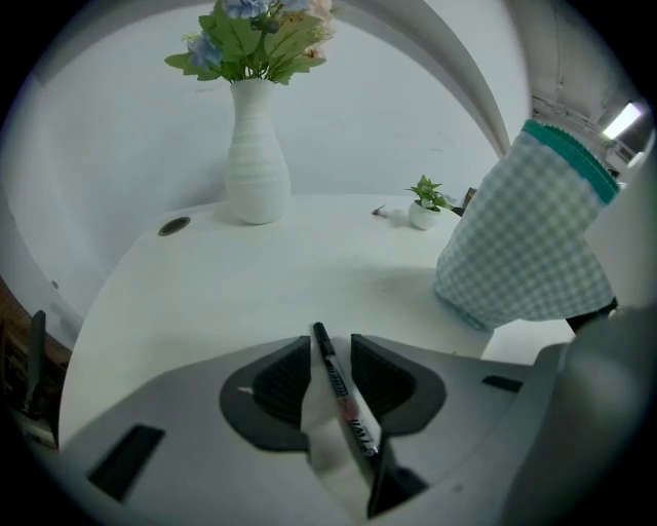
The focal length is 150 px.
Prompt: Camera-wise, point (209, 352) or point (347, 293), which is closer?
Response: Point (209, 352) is closer to the camera.

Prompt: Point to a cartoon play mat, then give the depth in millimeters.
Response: I can't see the cartoon play mat here.

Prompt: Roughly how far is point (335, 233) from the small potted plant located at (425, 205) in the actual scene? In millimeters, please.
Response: approx 161 mm

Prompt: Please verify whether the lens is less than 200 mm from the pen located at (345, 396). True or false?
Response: True

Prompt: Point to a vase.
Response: (255, 164)

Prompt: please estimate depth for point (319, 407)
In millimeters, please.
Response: It's about 77 mm away.

